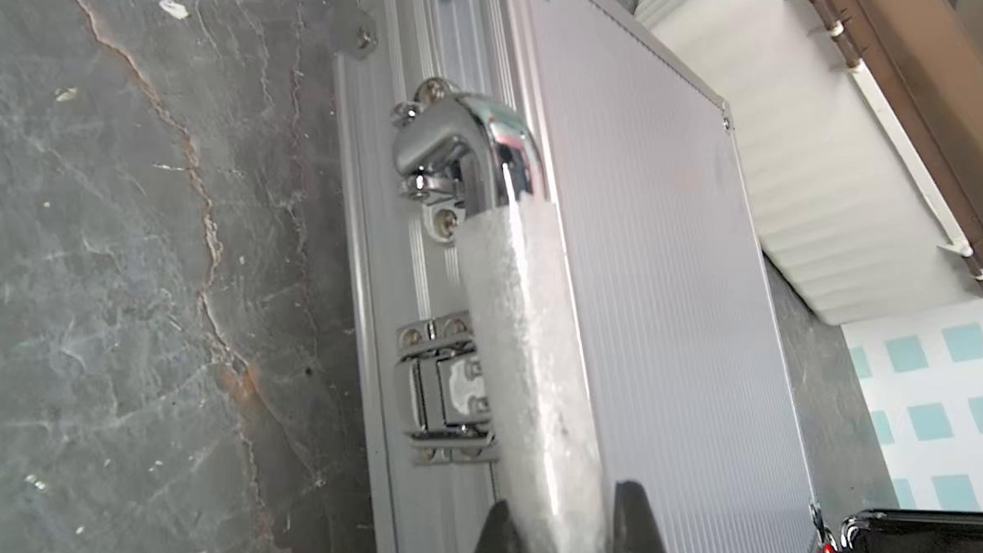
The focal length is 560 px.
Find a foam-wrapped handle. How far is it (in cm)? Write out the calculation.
Location: (510, 238)
Endpoints: (500, 460), (596, 443)
Size in pixels = √((596 - 500)² + (460 - 443)²) = 97 px
Real size ≈ 1.5 cm
Distance from the camera = focal length · real size / size in pixels = 560 · 1.5 / 97 = 8.7 cm
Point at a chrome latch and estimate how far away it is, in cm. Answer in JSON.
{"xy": [449, 433], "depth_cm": 11.5}
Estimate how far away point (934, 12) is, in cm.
30.3
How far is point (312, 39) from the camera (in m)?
0.224
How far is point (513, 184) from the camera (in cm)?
9.2
